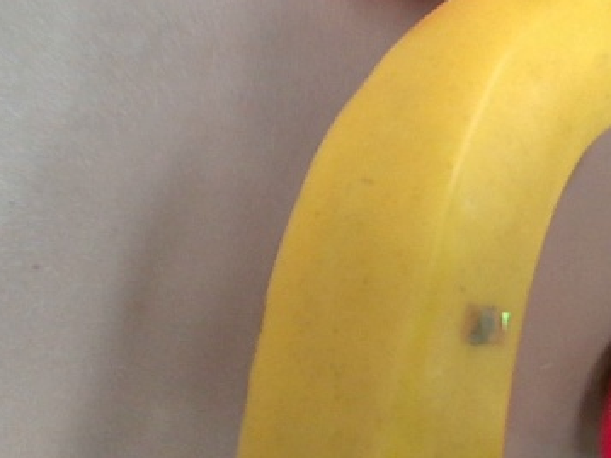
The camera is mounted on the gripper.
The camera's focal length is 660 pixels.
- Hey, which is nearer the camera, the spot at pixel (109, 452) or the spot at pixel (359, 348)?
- The spot at pixel (359, 348).
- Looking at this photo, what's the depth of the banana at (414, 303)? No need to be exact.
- About 8 centimeters.
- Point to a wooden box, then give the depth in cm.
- Wooden box not found.
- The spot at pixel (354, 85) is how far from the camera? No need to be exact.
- About 21 centimeters.
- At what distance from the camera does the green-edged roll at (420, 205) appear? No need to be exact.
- Green-edged roll not visible.
